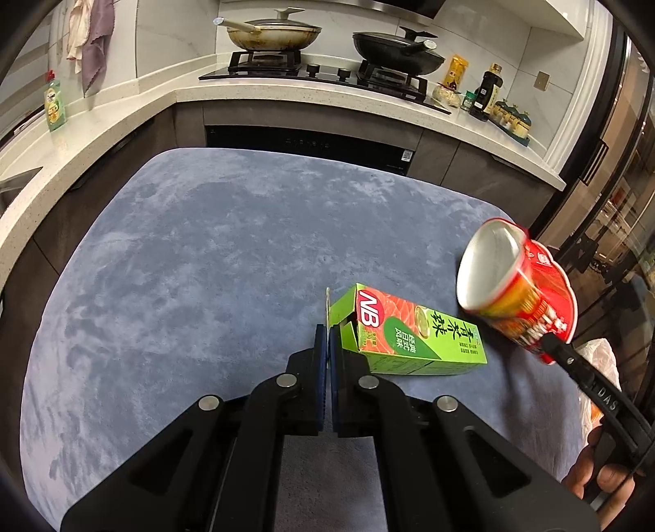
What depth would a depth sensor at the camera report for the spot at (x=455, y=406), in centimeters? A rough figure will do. about 6 centimeters
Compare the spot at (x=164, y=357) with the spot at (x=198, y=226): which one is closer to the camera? the spot at (x=164, y=357)
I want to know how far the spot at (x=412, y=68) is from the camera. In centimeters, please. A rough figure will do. about 60 centimeters
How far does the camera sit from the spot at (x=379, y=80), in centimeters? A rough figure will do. about 65 centimeters
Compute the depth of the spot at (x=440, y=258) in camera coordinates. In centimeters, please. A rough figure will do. about 28 centimeters
